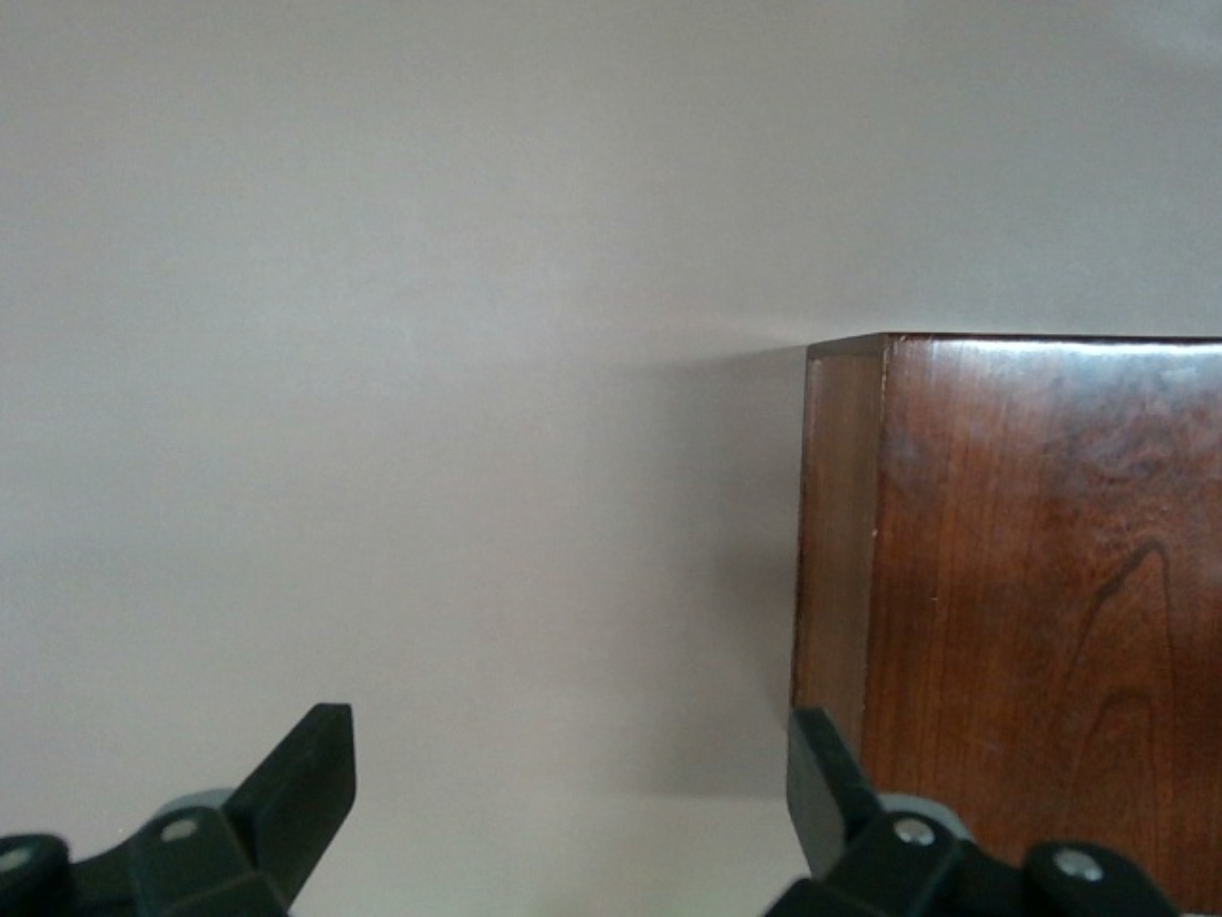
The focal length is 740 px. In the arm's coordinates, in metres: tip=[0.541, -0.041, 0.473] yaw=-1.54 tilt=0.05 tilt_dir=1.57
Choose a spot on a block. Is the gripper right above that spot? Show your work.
Block: pixel (1007, 631)
Where the gripper would land: (634, 490)
Offset right in the image: about 0.220 m
Offset up in the image: about -0.060 m
Image right, in the arm's axes = (cos(yaw), sin(yaw)) = (cos(-1.54), sin(-1.54)) = (0.031, -1.000)
Image up, in the arm's axes = (-sin(yaw), cos(yaw)) = (1.000, 0.031)
Move = offset right * image right + offset up * image up = 0.220 * (0.031, -1.000) + (-0.060) * (1.000, 0.031) = (-0.053, -0.222) m
Target = tip + move = (0.541, -0.041) + (-0.053, -0.222) = (0.488, -0.263) m
Distance to move = sqrt((-0.053)^2 + (-0.222)^2) = 0.228 m
Lined up (within 0.02 m)? 0.228 >= 0.02, so no
